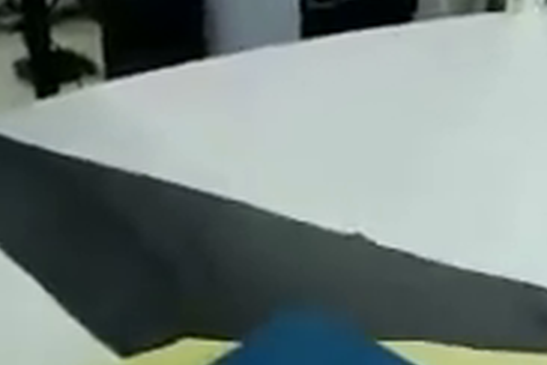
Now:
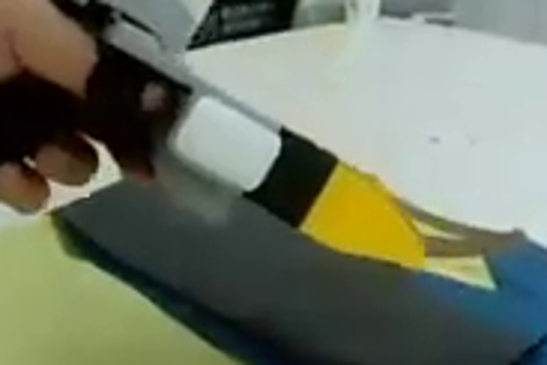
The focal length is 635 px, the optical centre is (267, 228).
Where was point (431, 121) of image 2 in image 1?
out of view
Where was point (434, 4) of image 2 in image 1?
out of view
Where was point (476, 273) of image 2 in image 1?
out of view
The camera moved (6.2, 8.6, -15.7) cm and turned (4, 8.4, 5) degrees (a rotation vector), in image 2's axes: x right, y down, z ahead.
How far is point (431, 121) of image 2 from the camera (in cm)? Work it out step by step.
Same point in image 1: out of view, so can't triangulate
Depth ≈ 61.0 cm
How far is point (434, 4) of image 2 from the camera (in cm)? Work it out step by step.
Same point in image 1: out of view, so can't triangulate
Depth ≈ 234.3 cm
